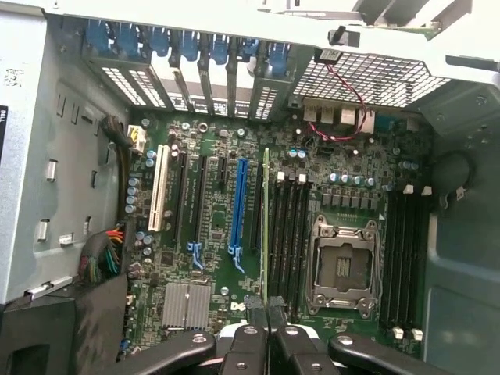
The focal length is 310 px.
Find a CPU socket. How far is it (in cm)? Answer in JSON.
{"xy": [341, 275], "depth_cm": 32.1}
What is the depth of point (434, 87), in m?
0.247
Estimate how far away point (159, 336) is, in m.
0.309
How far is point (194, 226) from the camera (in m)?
0.312
